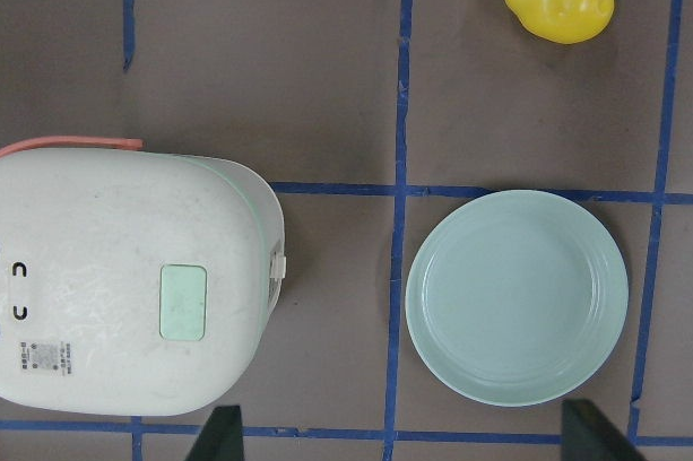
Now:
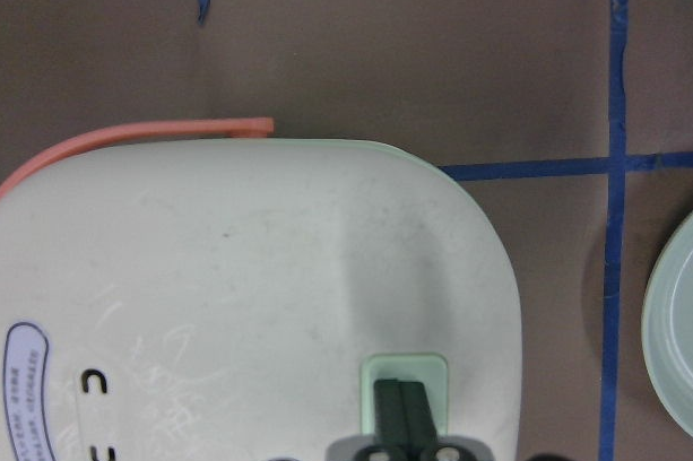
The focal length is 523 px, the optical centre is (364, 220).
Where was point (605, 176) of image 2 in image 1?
[392, 198]
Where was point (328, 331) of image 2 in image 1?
[145, 250]
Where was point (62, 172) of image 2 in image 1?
[15, 158]
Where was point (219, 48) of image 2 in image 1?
[137, 88]
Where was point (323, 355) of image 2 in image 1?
[141, 262]
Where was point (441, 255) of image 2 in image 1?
[206, 216]
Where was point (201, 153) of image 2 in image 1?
[90, 154]
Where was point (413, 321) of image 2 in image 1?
[189, 248]
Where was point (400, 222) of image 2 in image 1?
[186, 197]
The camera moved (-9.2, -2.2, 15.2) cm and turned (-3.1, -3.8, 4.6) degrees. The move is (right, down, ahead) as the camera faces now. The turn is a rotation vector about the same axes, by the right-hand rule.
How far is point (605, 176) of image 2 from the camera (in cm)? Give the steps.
Match in image 1: (392, 198)
Lens distortion: small
With the camera's turn undone = (392, 198) rotated by (3.1, 3.8, -4.6) degrees = (424, 166)
Shift in x = 424 - 605 = -181 px
Pixels from centre = 424 - 364 = 60 px
Depth = (focal length × move right - pixels from centre × move ahead) / shift = (523 × (-9.2) - 60 × 15.2) / (-181) = (-4811.6 - 912) / (-181) = -5723.6 / (-181) = 31.6 cm
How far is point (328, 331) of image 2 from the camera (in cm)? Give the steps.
Match in image 1: (145, 250)
Lens distortion: small
With the camera's turn undone = (145, 250) rotated by (3.1, 3.8, -4.6) degrees = (187, 237)
Shift in x = 187 - 328 = -141 px
Pixels from centre = 187 - 364 = -177 px
Depth = (focal length × move right - pixels from centre × move ahead) / shift = (523 × (-9.2) - (-177) × 15.2) / (-141) = (-4811.6 - (-2690.4)) / (-141) = -2121.2 / (-141) = 15.0 cm
